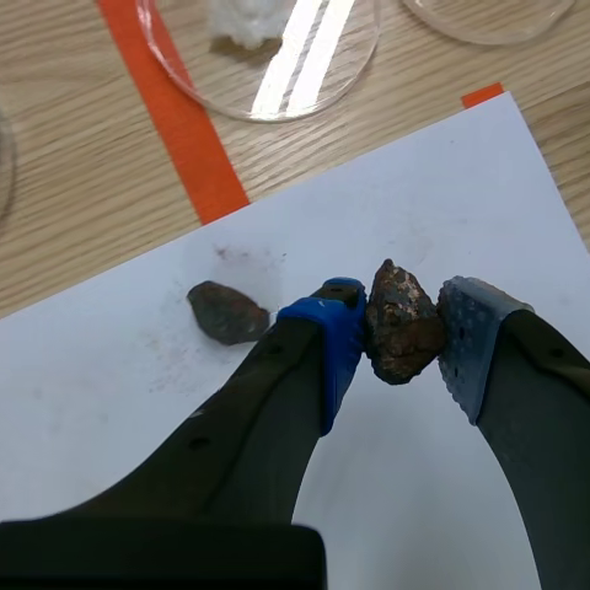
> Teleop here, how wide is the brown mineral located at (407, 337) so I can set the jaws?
21 millimeters.
